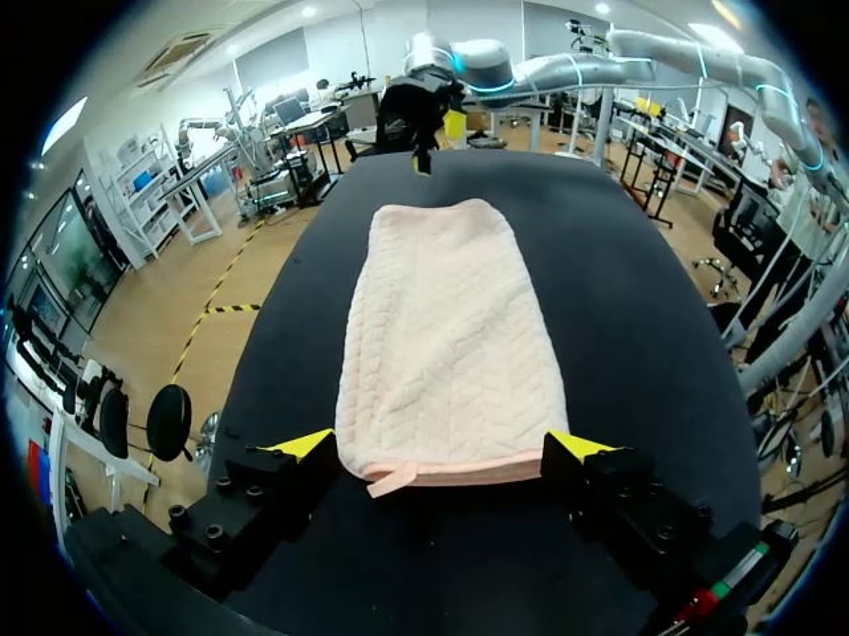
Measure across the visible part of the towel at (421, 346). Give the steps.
Real span ≈ 19.5 cm
Edge pixels: (343, 355), (546, 333)
Apparent span = √((546 - 343)² + (355 - 333)²) = 204 px
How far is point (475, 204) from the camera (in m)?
0.39
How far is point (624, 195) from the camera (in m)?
0.48
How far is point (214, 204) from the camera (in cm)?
246.4
